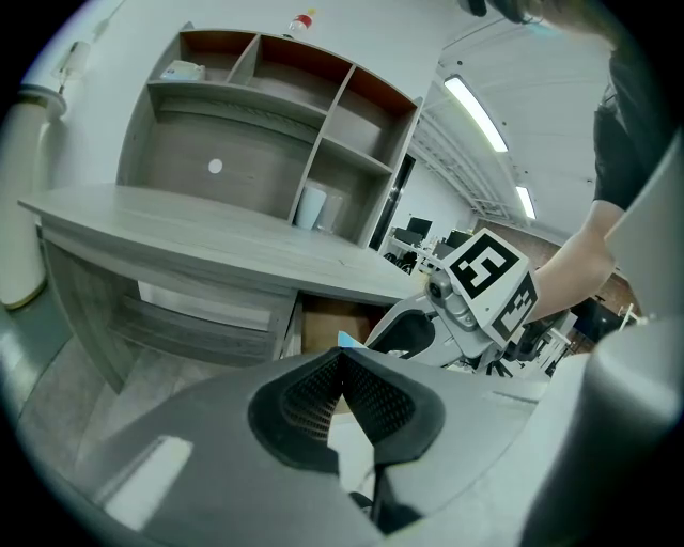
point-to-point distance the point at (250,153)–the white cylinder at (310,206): 286 millimetres
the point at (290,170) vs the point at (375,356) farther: The point at (290,170)
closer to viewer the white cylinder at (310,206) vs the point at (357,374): The point at (357,374)
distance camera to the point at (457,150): 2170 millimetres
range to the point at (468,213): 4088 millimetres
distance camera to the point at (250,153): 426 millimetres
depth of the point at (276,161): 463 millimetres
